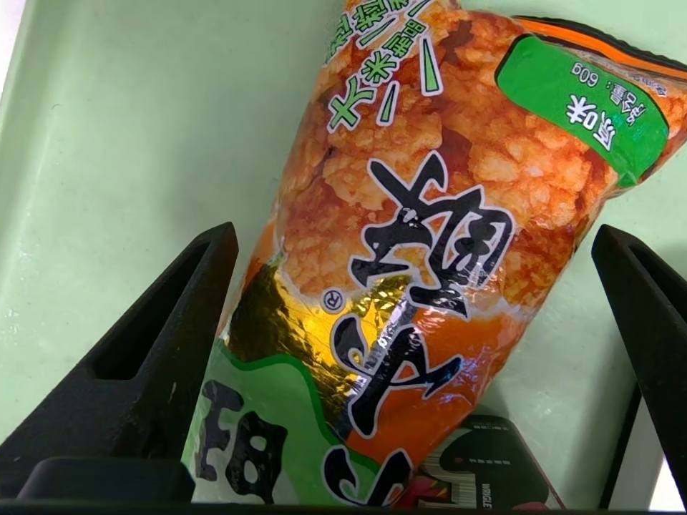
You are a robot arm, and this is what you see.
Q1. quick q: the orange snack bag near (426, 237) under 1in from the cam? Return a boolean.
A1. false

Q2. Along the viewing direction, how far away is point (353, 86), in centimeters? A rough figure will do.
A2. around 9cm

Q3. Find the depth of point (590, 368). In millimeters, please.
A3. around 133mm

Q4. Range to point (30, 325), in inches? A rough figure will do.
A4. around 6in

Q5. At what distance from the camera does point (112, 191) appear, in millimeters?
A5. around 141mm

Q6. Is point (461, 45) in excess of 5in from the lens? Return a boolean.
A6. false

